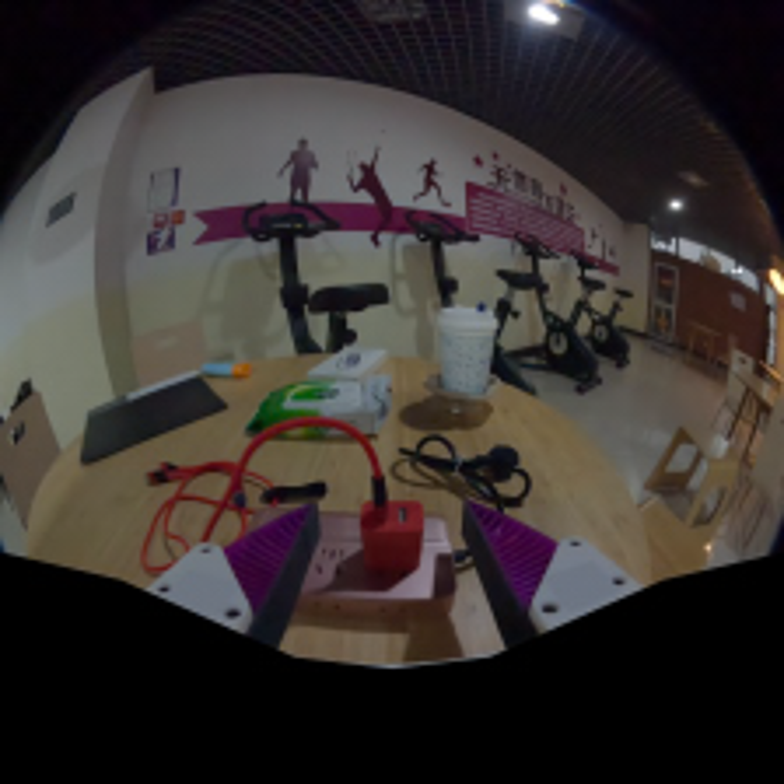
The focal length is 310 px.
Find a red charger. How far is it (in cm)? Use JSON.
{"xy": [393, 533], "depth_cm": 16.2}
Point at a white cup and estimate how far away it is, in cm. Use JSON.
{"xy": [467, 337], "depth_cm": 40.0}
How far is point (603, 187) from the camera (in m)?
3.047
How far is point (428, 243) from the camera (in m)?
2.270
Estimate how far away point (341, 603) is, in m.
0.161
